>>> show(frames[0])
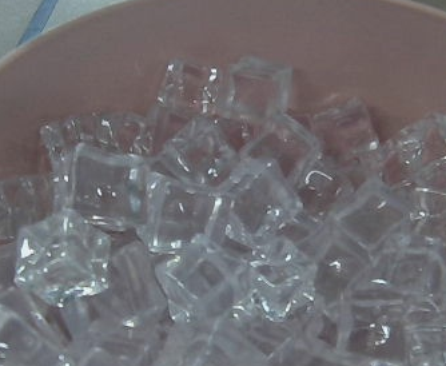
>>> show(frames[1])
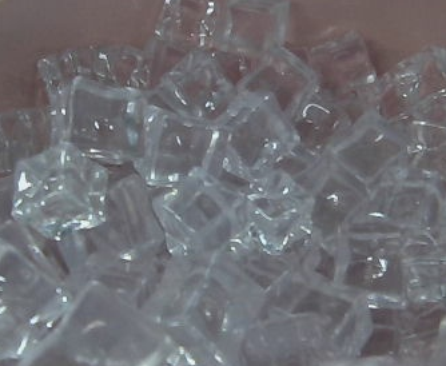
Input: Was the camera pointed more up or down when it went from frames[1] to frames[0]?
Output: up
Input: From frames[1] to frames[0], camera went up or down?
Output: up
